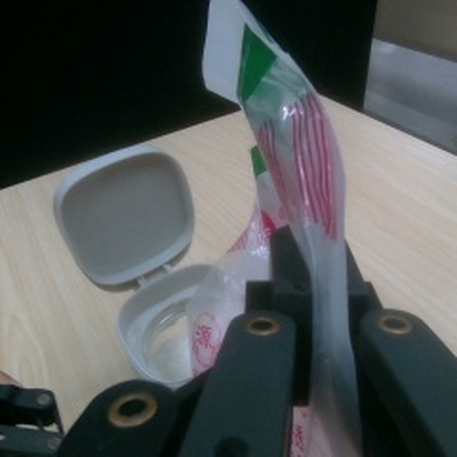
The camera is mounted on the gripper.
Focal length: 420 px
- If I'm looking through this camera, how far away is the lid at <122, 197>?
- Close to 0.224 m.
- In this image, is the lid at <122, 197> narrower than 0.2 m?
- Yep.
